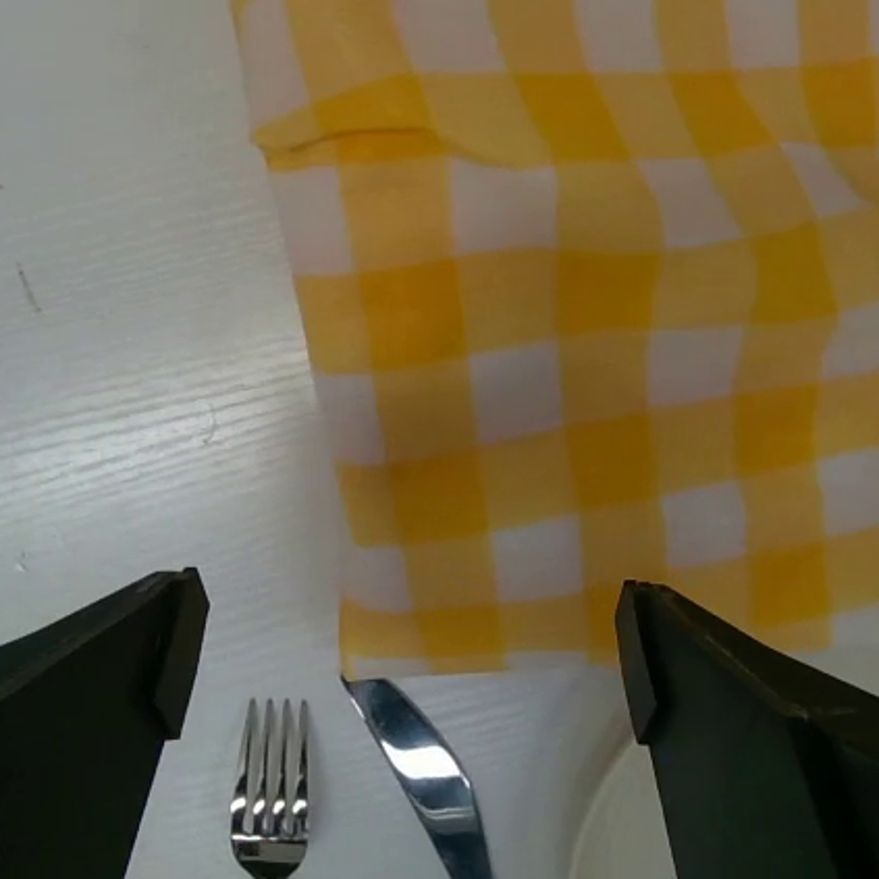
[request] Determine whether the silver fork is positioned to the right of the gripper in the frame. Format: JSON
[reply] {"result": false}
[request] What's the approach distance from the fingertips to the shiny metal utensil at pixel (418, 753), in centimetres? Format: JSON
[reply] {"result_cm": 4}
